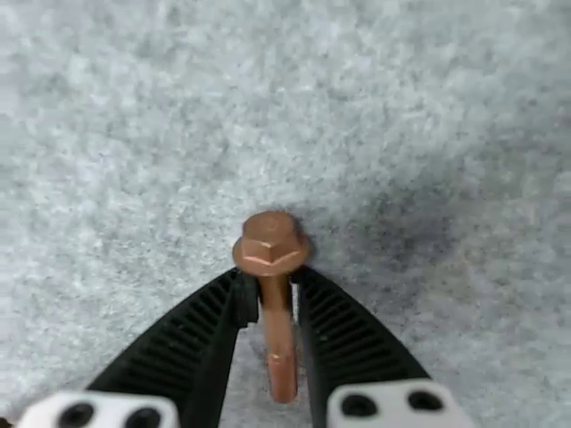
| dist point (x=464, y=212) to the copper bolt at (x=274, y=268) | 5.5 cm |
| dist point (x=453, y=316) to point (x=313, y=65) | 9.1 cm |
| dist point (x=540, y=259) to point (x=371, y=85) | 7.3 cm |
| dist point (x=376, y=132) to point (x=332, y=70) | 1.9 cm |
